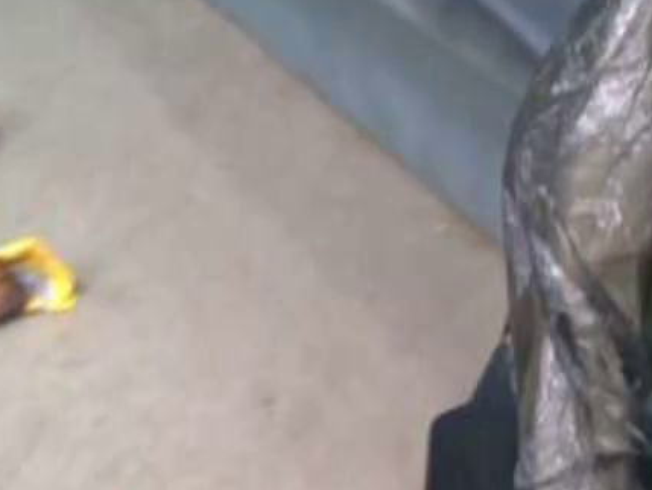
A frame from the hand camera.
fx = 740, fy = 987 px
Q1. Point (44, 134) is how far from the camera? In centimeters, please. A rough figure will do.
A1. 105 centimeters

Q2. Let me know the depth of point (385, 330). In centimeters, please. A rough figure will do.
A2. 75 centimeters

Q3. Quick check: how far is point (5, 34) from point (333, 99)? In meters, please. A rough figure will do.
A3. 0.54 meters

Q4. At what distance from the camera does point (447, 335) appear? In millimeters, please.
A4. 727 millimeters

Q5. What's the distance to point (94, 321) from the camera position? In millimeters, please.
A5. 814 millimeters

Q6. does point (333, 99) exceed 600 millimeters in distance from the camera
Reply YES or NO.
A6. YES

